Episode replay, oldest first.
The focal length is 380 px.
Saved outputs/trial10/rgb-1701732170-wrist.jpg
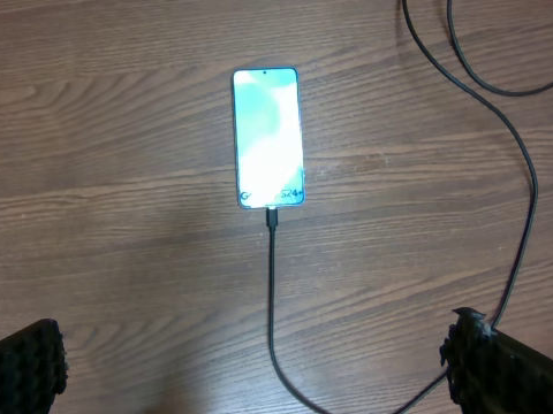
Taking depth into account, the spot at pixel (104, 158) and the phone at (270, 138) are 0.19 m apart.
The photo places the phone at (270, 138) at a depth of 0.43 m.
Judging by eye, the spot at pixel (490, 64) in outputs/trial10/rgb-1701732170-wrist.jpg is 0.47 m from the camera.
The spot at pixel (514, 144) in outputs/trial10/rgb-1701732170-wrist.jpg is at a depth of 0.47 m.
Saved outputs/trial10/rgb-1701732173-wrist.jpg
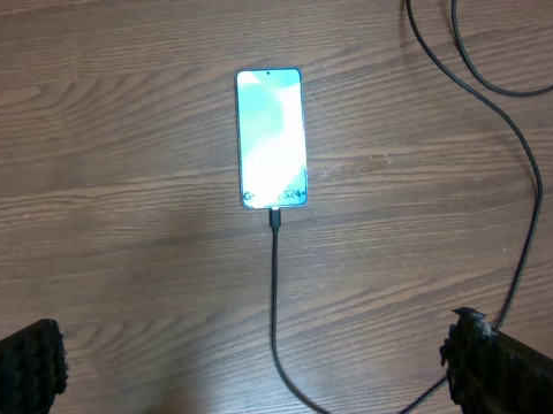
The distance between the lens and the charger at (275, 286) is 0.44 m.
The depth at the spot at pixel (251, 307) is 0.43 m.
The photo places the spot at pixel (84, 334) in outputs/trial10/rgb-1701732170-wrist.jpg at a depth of 0.41 m.
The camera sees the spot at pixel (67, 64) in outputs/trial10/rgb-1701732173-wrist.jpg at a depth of 0.41 m.
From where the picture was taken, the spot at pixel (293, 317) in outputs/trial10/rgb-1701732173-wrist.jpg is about 0.44 m away.
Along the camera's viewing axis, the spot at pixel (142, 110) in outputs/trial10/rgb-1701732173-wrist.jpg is 0.42 m out.
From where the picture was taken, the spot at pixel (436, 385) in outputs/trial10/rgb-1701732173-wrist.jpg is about 0.46 m away.
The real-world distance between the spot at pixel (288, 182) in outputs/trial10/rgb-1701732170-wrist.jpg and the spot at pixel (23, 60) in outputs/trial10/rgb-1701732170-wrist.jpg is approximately 0.33 m.
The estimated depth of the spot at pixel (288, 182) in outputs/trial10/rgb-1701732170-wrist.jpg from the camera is 0.43 m.
